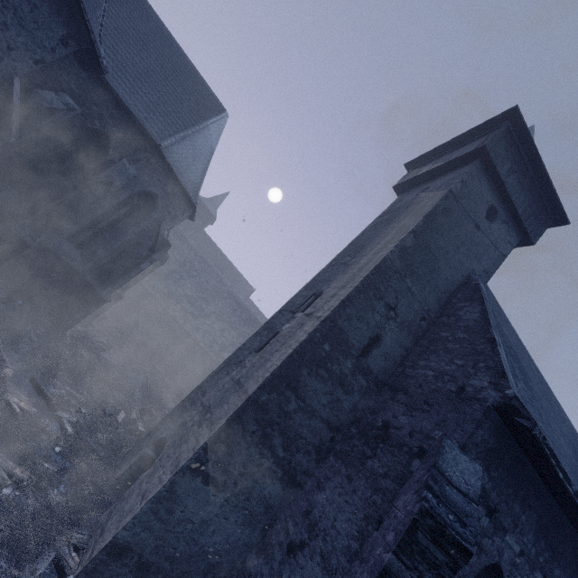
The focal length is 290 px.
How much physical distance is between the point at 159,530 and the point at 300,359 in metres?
4.08

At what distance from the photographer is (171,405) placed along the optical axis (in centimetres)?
1622

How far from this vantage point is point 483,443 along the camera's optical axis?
516cm

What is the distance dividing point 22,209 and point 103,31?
24.3 ft

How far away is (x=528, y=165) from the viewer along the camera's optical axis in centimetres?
941

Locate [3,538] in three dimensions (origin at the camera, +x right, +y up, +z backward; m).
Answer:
(-4.33, -3.78, -4.38)

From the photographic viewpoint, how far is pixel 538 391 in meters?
9.64

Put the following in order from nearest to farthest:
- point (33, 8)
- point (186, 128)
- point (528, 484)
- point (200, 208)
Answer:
point (528, 484) < point (33, 8) < point (186, 128) < point (200, 208)

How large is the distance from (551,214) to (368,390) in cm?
909

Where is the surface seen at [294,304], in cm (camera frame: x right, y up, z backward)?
(19, -50, -912)

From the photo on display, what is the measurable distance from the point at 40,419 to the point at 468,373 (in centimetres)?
973

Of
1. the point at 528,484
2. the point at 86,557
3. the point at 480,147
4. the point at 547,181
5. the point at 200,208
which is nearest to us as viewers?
the point at 86,557

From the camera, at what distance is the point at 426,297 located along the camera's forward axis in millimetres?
7957

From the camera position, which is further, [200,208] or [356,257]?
[200,208]

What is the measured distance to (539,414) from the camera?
7688mm

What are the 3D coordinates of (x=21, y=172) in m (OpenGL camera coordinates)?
(-9.01, 3.90, -9.72)

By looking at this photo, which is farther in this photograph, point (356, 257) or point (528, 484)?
point (356, 257)

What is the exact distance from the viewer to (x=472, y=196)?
28.7 ft

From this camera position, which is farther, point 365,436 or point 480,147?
point 480,147

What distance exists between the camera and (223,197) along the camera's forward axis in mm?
44562

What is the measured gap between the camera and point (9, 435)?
564 cm

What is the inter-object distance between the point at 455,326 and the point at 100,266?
41.4ft

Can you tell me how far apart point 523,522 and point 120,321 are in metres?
22.8
